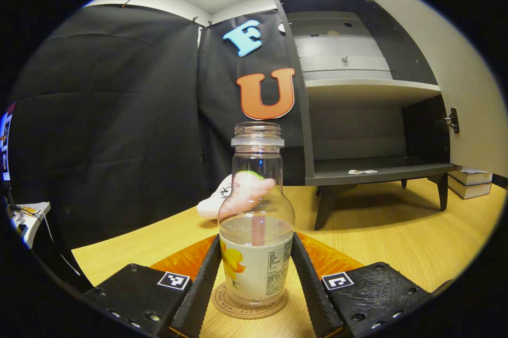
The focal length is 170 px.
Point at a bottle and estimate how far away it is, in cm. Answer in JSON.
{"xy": [256, 211], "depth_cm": 10.4}
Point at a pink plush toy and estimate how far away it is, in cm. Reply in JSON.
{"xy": [252, 186], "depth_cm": 10.8}
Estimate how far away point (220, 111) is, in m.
0.807
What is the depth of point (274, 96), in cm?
71.4
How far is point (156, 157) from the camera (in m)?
0.665
